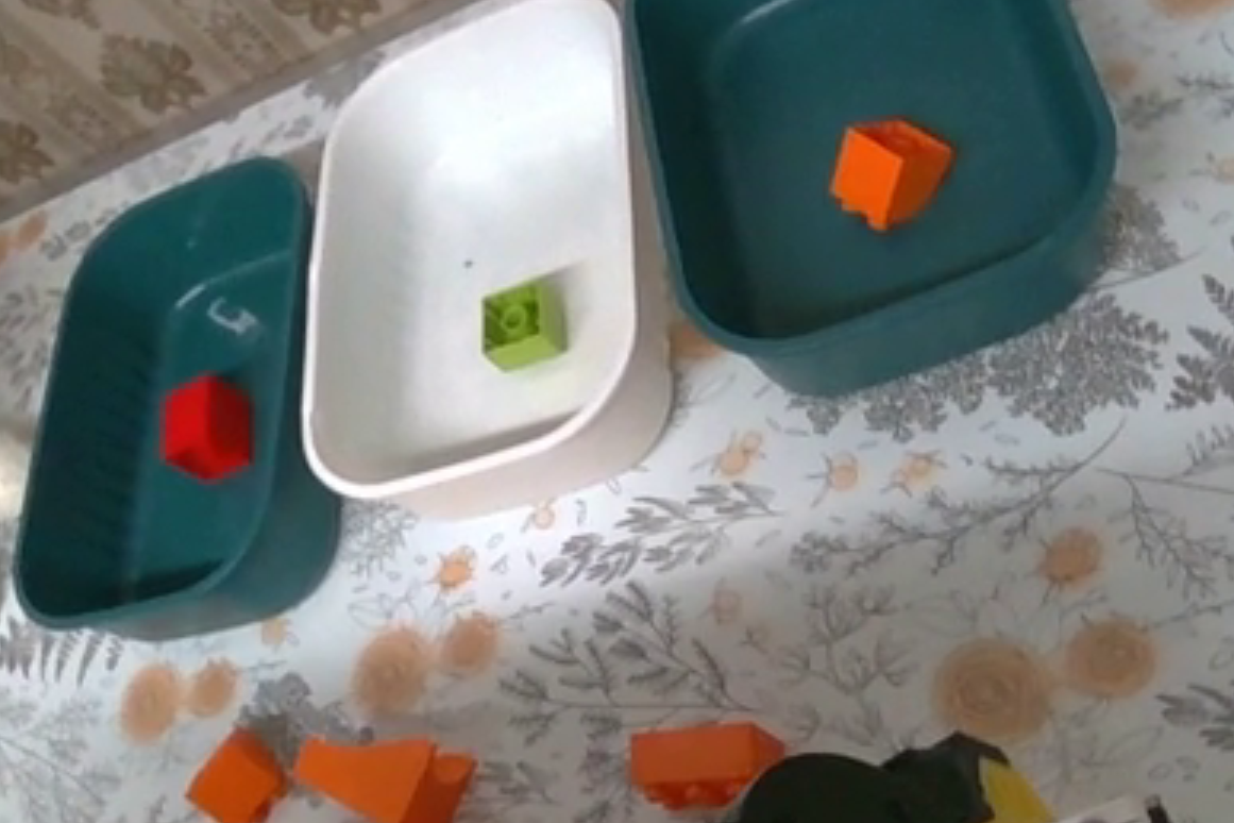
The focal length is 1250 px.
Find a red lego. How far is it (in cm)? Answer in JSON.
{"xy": [208, 419], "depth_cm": 62.5}
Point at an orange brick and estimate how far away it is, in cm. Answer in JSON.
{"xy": [237, 786], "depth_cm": 54.7}
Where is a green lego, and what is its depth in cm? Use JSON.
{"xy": [521, 317], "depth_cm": 57.2}
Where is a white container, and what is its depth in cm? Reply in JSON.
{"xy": [486, 173], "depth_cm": 64.1}
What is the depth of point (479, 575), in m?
0.554
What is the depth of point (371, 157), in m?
0.624
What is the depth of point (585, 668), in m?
0.512
